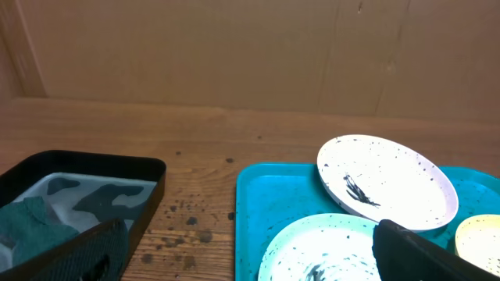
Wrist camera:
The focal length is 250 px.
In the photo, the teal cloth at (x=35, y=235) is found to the left of the gripper.
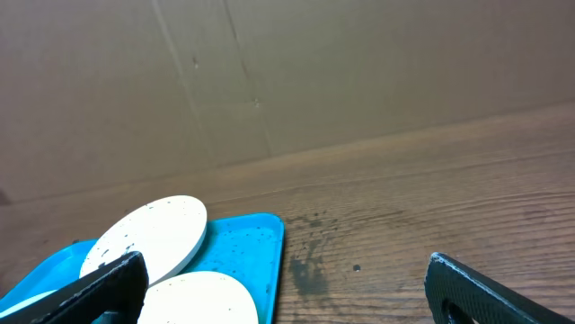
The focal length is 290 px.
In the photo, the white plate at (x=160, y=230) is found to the left of the gripper.
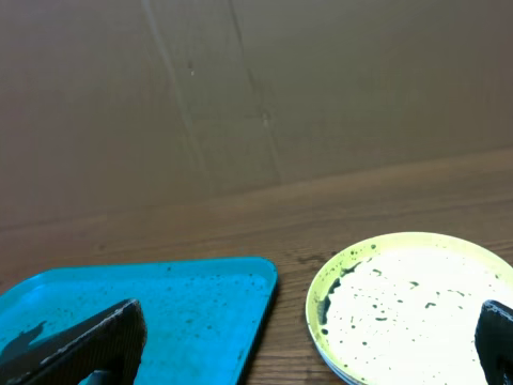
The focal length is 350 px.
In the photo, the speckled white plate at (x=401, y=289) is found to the right of the gripper.
